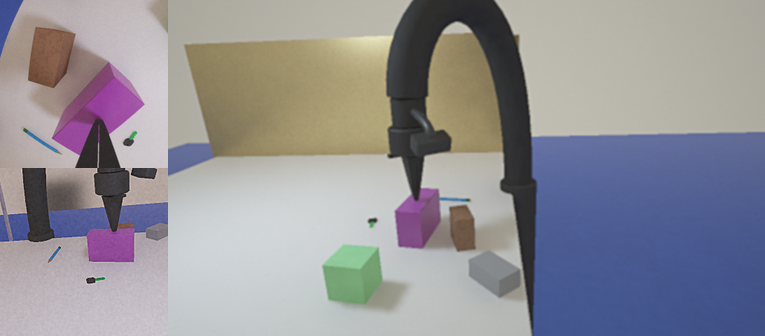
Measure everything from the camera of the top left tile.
Q1. In gripper-forward terms, how far away is the pen from the tips?
A1. ~65 millimeters

Q2. In gripper-forward terms, how far away is the key from the tips?
A2. ~68 millimeters

Q3. In gripper-forward terms, how far away is the box at 50,56 from the tips?
A3. ~12 millimeters

Q4. My hand camera: how far up or down to the pen from my aim?
A4. Down by 113 millimeters

Q5. L/R offset to the key from the tips?
A5. Right by 60 millimeters

